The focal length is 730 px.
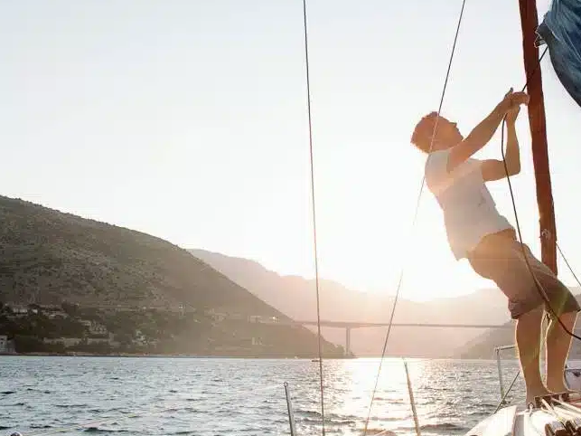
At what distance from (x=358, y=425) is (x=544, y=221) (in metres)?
18.6

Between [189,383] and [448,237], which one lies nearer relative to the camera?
[448,237]

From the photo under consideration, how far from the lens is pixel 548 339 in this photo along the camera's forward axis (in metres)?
3.47

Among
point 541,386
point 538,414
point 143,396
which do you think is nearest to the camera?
point 538,414

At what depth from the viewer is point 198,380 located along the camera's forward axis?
52.2 meters

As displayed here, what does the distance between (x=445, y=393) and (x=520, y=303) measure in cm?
3788

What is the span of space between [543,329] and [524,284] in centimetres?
42

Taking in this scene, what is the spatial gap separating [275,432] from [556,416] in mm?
17936

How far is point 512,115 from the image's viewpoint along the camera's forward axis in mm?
3322

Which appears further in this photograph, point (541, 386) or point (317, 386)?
point (317, 386)

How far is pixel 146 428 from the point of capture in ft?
71.6

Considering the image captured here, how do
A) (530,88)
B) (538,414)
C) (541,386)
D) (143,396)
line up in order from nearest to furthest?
(538,414)
(541,386)
(530,88)
(143,396)

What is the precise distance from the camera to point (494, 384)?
5512 centimetres

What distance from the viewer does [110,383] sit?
47.3 meters

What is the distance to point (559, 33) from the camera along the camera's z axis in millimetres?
3478

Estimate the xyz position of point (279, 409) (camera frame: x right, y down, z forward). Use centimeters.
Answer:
(-43, 711, 2751)

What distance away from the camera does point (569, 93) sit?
4022 mm

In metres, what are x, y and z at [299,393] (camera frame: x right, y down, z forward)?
(0.46, 9.73, 41.17)

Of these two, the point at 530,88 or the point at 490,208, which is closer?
the point at 490,208

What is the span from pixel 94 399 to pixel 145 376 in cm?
2188

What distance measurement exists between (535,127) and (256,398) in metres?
31.4

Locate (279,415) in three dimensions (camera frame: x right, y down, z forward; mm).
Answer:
(-388, 6604, 24735)

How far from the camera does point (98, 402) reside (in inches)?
1281
